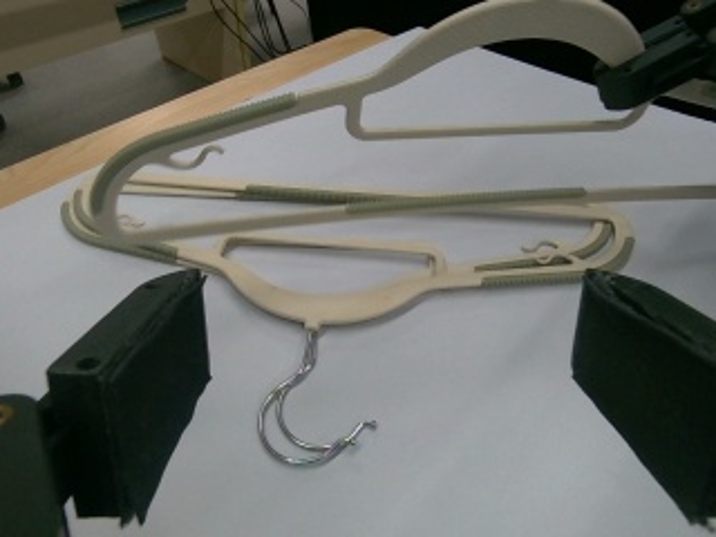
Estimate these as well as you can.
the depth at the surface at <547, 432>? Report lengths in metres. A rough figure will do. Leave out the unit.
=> 0.25
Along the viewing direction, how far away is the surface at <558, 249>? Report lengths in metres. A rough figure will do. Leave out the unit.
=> 0.34
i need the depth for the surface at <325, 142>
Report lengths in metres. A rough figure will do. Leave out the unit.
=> 0.43
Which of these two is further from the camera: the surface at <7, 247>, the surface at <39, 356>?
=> surface at <7, 247>
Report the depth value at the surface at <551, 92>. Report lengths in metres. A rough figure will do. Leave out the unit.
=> 0.50
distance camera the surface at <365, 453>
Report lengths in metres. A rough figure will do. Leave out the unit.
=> 0.24
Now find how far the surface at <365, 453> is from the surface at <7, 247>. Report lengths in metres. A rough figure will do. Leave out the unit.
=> 0.29
